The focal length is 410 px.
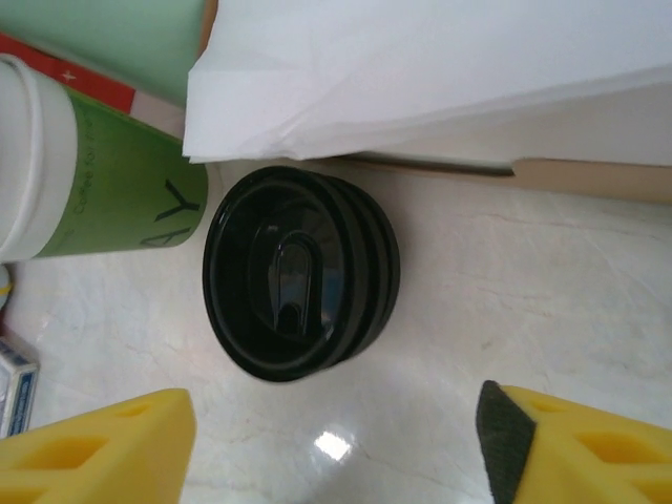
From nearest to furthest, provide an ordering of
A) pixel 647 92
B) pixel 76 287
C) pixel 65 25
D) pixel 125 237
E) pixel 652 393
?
pixel 647 92 < pixel 652 393 < pixel 65 25 < pixel 125 237 < pixel 76 287

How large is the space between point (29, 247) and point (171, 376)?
0.133m

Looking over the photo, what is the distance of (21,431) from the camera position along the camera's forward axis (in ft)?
1.164

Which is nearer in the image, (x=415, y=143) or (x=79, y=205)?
(x=415, y=143)

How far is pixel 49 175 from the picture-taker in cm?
16.0

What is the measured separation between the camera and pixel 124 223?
0.201 m

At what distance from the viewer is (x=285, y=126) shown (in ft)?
0.513

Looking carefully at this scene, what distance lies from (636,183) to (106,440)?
5.94 inches

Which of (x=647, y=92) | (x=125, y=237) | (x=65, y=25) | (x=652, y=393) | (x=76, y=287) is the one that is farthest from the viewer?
(x=76, y=287)

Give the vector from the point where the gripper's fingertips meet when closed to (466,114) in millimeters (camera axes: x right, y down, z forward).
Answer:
(35, -72, 17)

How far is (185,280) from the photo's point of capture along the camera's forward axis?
269 millimetres

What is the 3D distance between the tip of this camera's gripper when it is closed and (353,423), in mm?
124

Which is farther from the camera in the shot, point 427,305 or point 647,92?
point 427,305

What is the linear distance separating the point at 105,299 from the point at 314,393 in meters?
0.191

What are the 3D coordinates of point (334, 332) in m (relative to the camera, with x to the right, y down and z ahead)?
(0.001, 0.029, 0.153)

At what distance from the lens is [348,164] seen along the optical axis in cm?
20.7

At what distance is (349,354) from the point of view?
16.9cm

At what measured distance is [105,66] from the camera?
203 millimetres

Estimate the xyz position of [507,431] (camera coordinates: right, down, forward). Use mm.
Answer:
(34, 34, 79)

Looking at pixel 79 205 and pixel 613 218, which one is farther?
pixel 79 205

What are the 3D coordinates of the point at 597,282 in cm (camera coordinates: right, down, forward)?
(10.2, 1.1, 15.7)

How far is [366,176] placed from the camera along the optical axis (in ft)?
0.675

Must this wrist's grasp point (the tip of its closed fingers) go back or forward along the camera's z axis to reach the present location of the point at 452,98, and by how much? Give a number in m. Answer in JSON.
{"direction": "forward", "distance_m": 0.019}

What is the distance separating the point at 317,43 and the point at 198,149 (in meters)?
0.065

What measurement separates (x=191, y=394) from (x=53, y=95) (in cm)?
18.4

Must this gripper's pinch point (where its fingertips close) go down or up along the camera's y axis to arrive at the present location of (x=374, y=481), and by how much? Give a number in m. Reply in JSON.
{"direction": "down", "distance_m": 0.076}

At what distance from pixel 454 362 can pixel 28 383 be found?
1.190 feet
